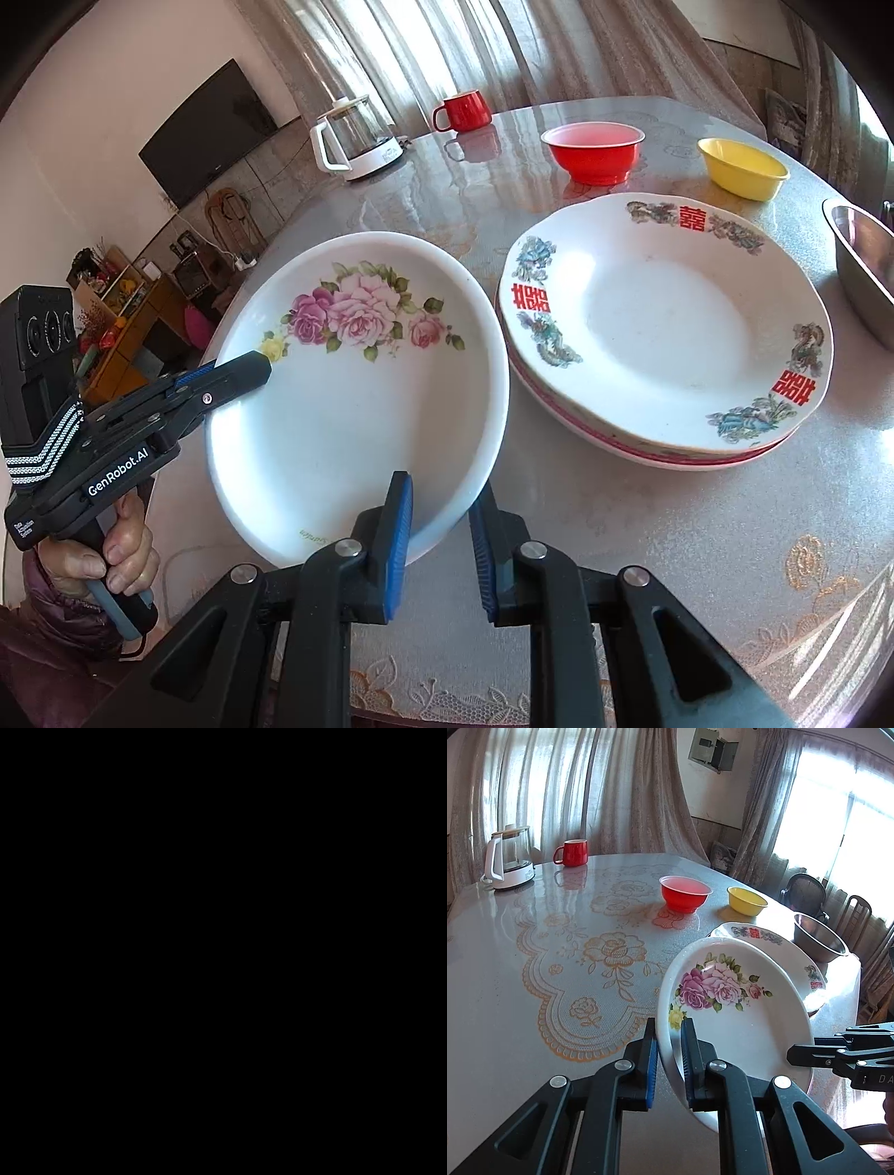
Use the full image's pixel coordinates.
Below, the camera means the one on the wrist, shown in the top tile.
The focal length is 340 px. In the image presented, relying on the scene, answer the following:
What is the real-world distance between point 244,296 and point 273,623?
0.495 meters

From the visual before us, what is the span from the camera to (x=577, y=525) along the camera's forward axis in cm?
13.8

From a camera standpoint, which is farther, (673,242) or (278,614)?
(673,242)

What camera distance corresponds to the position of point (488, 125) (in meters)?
0.539

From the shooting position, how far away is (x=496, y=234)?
283 mm

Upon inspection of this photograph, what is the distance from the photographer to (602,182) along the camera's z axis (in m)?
0.276

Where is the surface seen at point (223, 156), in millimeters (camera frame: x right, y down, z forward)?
(-1321, -1445, 1423)

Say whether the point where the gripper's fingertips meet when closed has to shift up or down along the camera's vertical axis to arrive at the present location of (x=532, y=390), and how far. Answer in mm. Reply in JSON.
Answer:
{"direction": "up", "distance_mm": 37}

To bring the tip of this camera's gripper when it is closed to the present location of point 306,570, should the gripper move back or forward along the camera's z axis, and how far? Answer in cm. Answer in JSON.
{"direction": "back", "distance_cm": 6.2}

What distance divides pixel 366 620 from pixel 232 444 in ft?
0.419

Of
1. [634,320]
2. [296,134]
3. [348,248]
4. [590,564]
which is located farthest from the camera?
[296,134]

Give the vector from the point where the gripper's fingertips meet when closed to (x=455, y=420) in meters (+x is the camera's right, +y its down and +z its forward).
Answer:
(0.005, -0.025, 0.001)

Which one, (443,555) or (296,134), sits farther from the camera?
(296,134)

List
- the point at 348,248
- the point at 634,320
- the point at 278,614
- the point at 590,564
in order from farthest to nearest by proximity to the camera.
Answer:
the point at 634,320 → the point at 348,248 → the point at 590,564 → the point at 278,614

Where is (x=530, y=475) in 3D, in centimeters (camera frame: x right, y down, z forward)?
(4.4, 4.1, 15.9)

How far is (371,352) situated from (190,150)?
2.426 m

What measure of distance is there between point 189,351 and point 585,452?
9.505ft

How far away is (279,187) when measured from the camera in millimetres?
1669

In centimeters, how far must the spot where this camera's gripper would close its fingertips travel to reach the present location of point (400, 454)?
2.4

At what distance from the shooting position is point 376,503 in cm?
13.5

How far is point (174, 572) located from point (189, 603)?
0.041m

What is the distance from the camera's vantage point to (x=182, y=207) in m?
1.626

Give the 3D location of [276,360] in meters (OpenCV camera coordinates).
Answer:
(-0.086, -0.016, 0.166)

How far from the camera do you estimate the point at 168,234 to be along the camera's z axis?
1768 millimetres

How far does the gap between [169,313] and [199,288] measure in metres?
0.380

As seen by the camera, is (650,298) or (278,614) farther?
(650,298)

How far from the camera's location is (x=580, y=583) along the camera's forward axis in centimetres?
6.2
